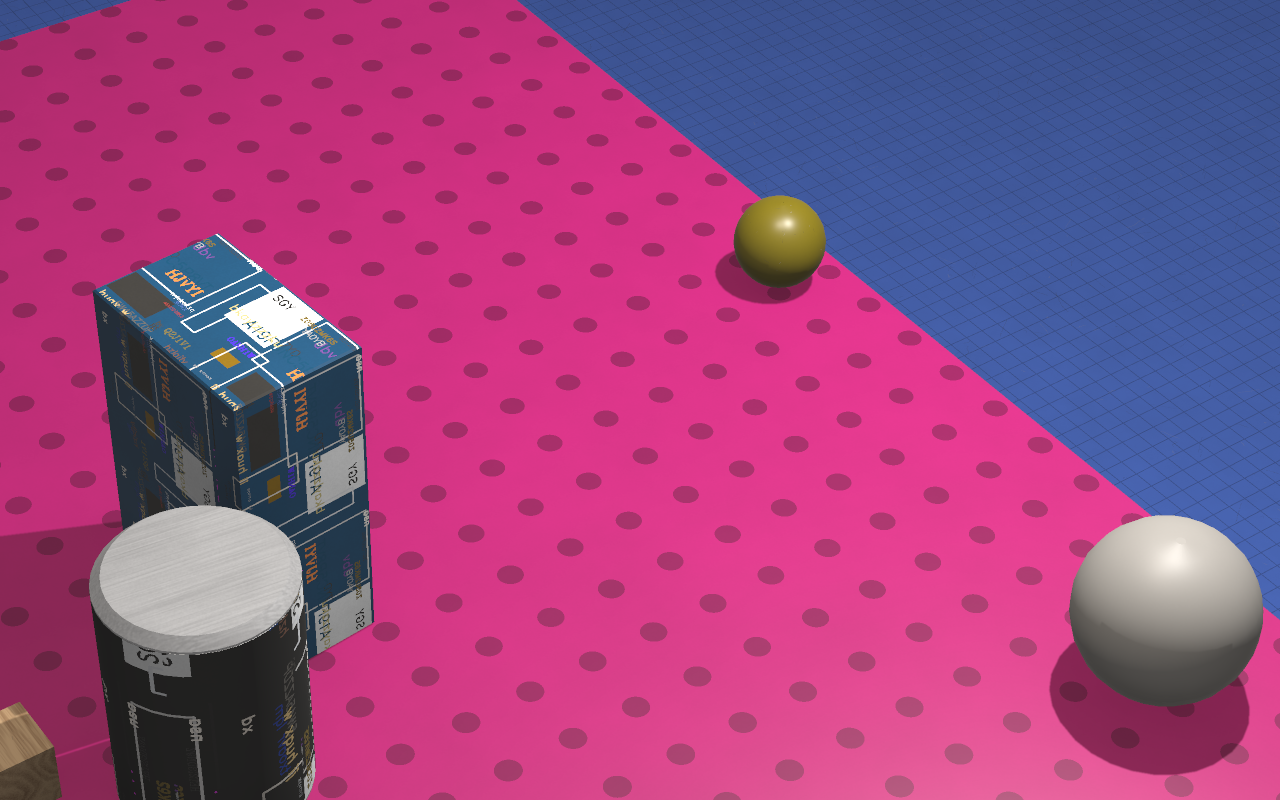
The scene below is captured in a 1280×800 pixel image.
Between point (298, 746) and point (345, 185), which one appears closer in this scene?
point (298, 746)

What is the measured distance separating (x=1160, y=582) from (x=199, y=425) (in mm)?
363

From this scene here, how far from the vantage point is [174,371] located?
980 millimetres

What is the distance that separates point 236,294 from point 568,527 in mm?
193

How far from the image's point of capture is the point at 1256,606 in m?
1.023

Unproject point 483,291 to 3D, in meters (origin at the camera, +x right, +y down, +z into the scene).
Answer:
(-0.073, -0.050, 1.245)

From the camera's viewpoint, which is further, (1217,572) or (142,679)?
(1217,572)

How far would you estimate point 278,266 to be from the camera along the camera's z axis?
125.4 cm

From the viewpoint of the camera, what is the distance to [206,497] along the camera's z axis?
1.006 metres

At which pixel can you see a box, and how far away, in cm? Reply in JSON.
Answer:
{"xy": [242, 416], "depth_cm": 96.0}

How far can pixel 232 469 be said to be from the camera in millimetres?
977

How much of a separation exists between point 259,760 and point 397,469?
216 millimetres

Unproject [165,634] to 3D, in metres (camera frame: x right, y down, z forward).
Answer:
(-0.162, 0.080, 0.914)

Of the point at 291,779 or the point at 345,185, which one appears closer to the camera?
the point at 291,779

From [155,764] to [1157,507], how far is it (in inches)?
49.40

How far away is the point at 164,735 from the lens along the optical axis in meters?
0.942

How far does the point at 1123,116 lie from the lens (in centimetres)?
248.3

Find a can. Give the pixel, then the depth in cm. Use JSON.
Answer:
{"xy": [204, 658], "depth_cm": 91.6}

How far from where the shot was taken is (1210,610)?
1.008 meters
